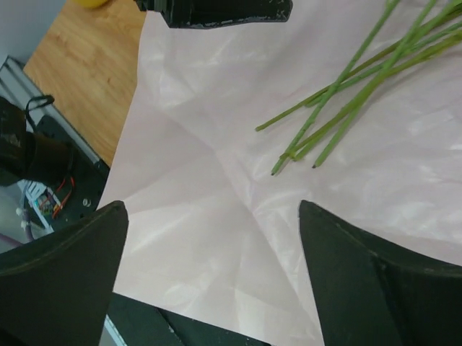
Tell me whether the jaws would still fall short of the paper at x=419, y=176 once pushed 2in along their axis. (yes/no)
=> Yes
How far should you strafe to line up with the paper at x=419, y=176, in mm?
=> Looks like 170mm right.
